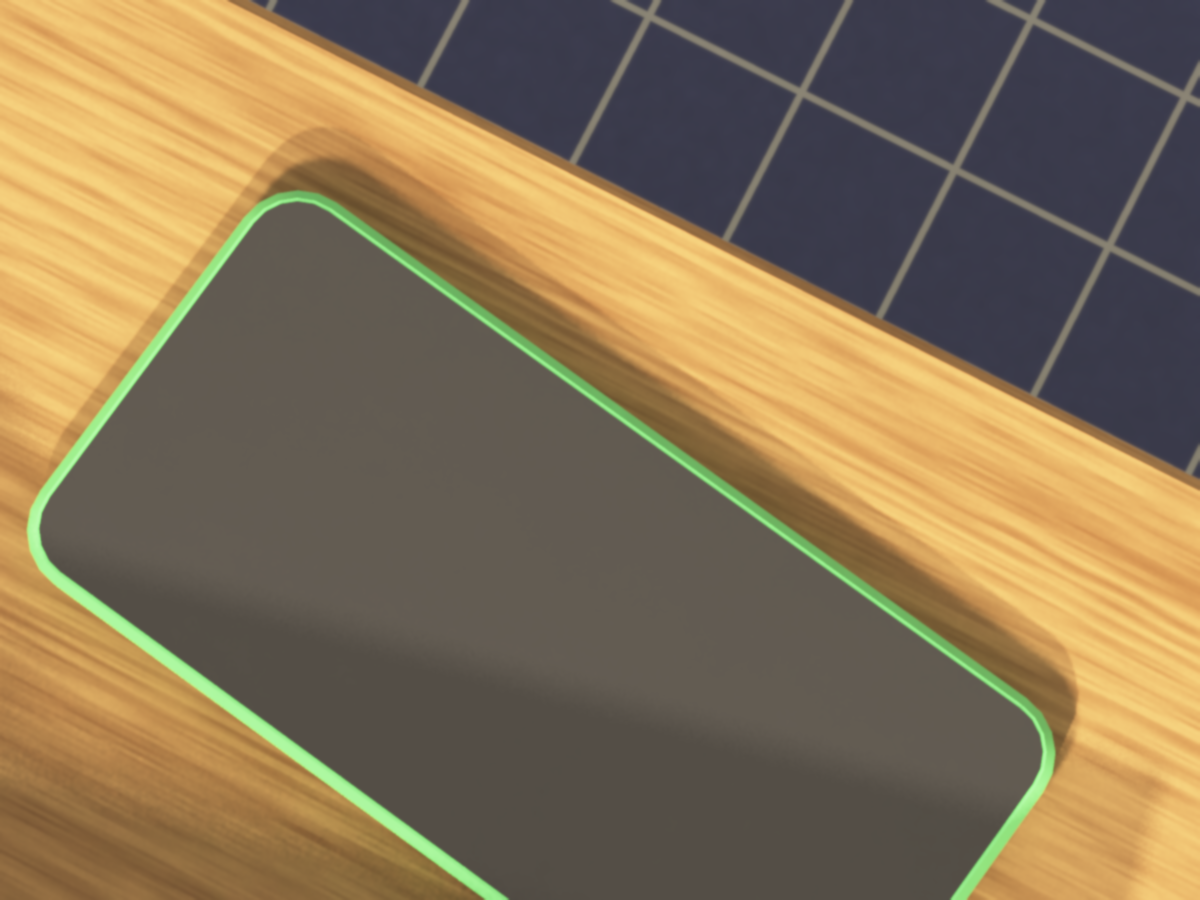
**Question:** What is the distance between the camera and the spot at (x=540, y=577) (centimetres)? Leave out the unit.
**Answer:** 79.3

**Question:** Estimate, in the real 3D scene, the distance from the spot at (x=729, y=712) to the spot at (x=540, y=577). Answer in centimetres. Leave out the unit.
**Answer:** 3.7

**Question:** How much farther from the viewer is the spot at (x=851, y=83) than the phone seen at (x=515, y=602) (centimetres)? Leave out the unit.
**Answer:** 79.0

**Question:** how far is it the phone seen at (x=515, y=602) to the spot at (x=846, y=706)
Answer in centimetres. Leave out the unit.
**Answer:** 5.5

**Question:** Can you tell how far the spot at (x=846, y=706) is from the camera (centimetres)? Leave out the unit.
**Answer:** 79.0

